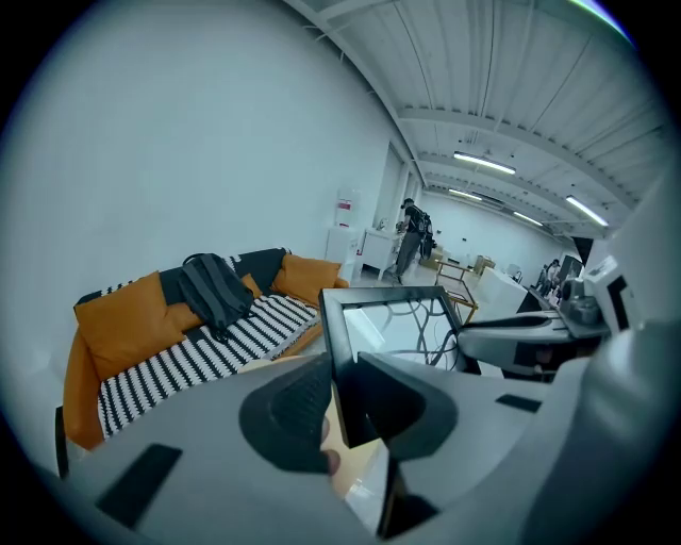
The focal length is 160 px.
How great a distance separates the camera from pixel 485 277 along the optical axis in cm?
334.6

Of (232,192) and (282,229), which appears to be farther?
(282,229)

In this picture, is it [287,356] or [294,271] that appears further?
[294,271]

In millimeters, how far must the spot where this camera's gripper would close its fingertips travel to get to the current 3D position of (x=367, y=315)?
31

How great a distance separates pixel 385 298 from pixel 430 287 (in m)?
0.059

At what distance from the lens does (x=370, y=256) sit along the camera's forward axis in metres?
2.815

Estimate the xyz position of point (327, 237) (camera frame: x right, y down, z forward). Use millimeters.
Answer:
(-144, -427, 1883)

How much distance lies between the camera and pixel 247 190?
3.065 ft

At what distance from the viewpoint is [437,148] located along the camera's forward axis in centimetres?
276.3

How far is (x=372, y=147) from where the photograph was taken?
6.486 ft

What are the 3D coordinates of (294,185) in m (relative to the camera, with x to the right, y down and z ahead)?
(-0.382, -0.747, 1.238)

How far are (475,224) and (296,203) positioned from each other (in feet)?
19.000

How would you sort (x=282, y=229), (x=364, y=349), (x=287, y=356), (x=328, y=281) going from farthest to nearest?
(x=282, y=229) > (x=328, y=281) > (x=287, y=356) > (x=364, y=349)

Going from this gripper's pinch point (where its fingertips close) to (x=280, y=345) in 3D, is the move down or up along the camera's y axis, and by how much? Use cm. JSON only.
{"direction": "down", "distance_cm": 32.4}

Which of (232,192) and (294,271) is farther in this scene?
(294,271)

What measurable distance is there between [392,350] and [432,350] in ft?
0.142

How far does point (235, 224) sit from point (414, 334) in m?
1.197

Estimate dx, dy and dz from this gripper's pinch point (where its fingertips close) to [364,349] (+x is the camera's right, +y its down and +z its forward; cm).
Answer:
(1.2, 0.6, 0.7)

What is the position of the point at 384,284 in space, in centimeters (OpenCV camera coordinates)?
(76.9, 18.9, 265.8)

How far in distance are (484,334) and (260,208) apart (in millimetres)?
1310

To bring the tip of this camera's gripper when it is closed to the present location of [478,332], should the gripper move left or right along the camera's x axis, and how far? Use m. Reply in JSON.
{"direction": "right", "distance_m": 0.115}

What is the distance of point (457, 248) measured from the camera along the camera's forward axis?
15.770ft

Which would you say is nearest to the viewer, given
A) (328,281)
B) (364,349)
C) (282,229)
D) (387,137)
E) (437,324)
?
(364,349)

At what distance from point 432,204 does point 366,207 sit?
12.658 feet

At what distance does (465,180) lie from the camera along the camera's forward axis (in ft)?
12.672

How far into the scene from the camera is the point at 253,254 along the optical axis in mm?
1139

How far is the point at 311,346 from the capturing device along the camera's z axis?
4.025 ft
